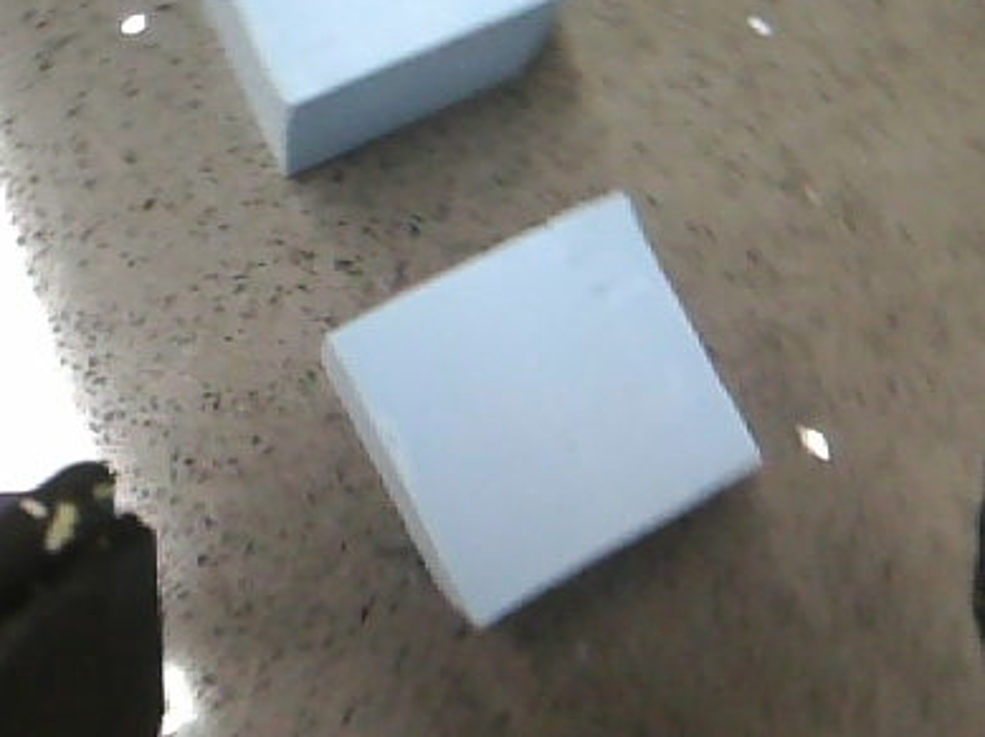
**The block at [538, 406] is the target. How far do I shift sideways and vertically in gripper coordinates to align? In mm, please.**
left: 3 and down: 41

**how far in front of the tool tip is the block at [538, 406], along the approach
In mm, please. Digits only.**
97

